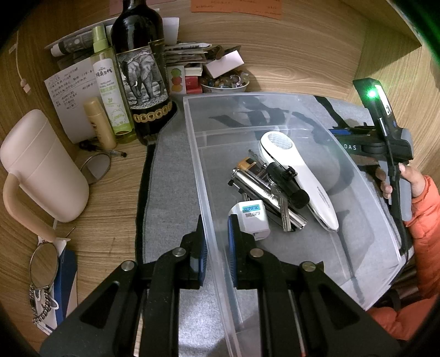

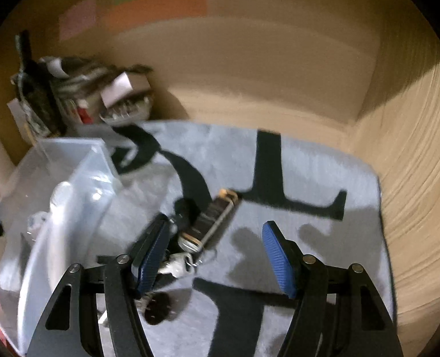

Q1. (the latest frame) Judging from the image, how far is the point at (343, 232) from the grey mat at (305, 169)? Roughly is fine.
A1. 4 inches

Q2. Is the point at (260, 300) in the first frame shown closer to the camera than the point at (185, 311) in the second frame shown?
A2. Yes

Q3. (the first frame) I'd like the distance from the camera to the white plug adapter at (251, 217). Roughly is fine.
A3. 5 inches

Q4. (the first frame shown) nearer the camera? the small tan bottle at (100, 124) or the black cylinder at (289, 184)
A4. The black cylinder

